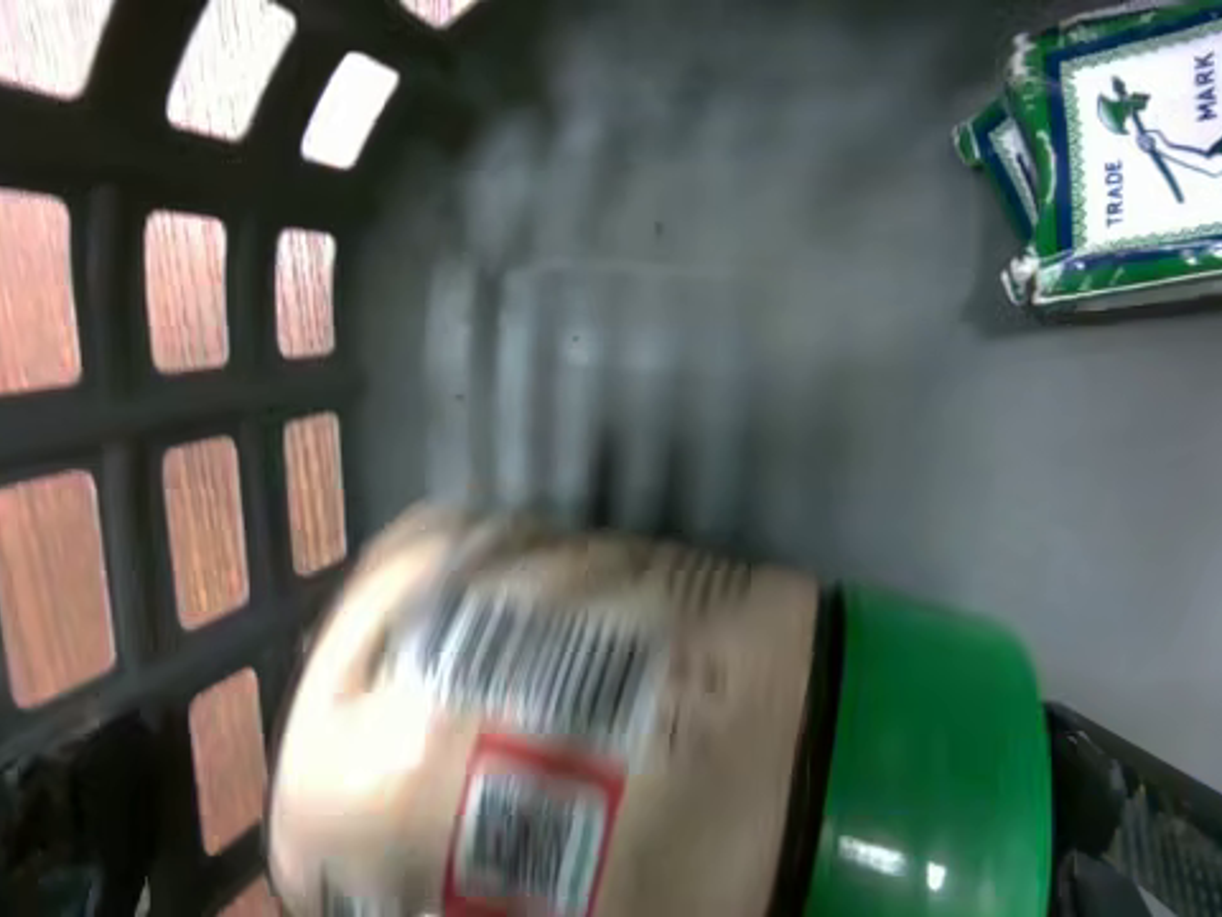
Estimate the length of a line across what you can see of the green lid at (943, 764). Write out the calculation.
Actual span ≈ 2.0 cm
Opposite edges: (834, 752), (1049, 777)
Span in the image = √((1049 - 834)² + (777 - 752)²) = 216 px
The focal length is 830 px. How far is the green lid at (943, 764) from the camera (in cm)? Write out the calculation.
Distance = focal length · actual span / span in the image = 830 · 2.0 / 216 = 7.7 cm
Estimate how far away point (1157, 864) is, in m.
0.068
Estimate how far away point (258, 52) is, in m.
0.102
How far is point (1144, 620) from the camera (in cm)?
12.5
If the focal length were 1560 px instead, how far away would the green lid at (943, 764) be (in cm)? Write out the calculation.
Distance = focal length · actual span / span in the image = 1560 · 2.0 / 216 = 14.4 cm
